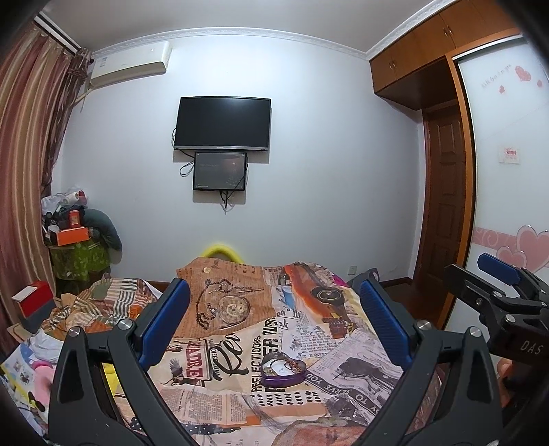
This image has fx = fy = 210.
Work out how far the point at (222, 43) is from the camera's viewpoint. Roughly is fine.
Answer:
Depth: 54 inches.
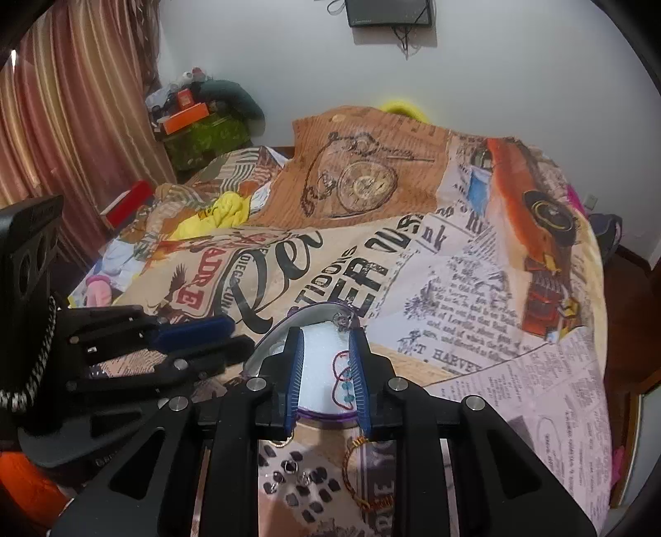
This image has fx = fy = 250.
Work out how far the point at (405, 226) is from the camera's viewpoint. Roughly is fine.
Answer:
Depth: 13 inches.
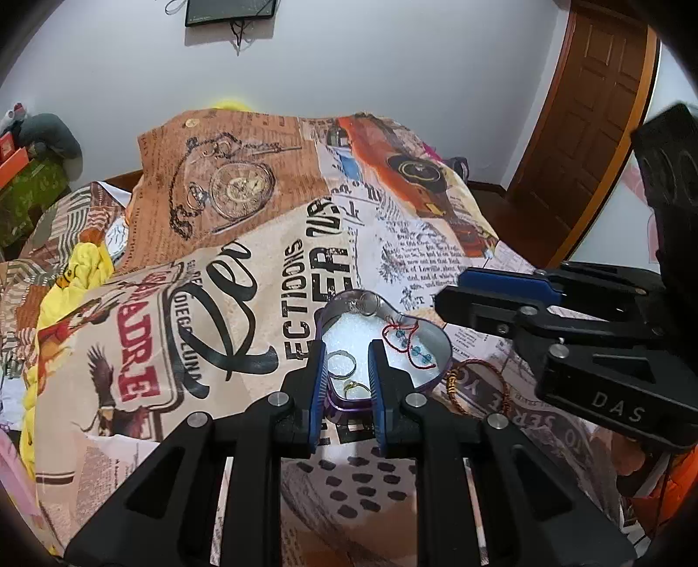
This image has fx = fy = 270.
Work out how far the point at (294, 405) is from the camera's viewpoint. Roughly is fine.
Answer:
Depth: 3 inches.
